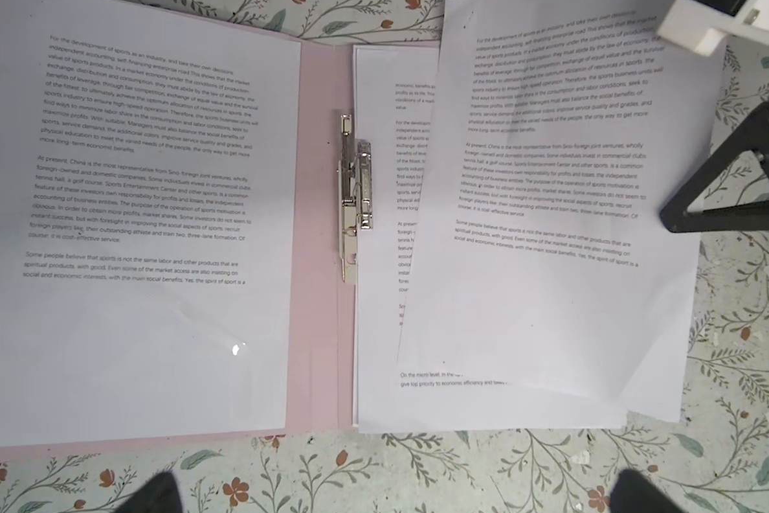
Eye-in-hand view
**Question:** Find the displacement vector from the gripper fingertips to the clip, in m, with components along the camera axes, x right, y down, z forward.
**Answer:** (-0.033, -0.097, 0.268)

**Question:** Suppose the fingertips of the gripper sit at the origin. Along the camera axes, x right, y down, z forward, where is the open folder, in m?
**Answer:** (-0.063, -0.060, 0.267)

